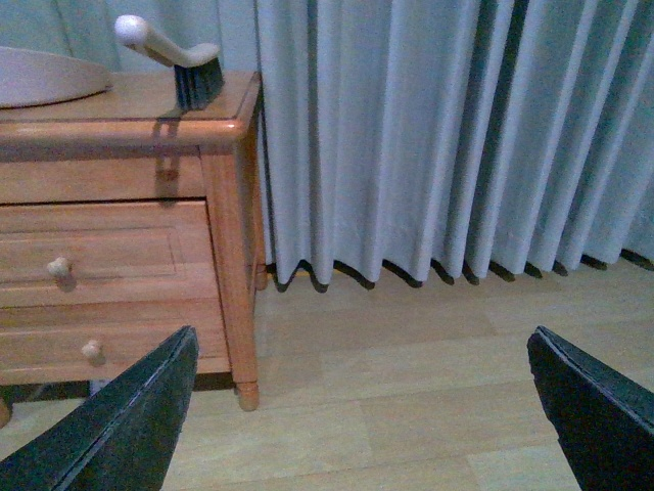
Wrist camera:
EE-frame vertical error the brush handle seen at column 135, row 33 (m; count down as positive):
-0.06
forward fingertip travel left to the brush handle seen at column 135, row 33 (m):
0.36
the brush handle seen at column 135, row 33 L/R of the jaws:
left
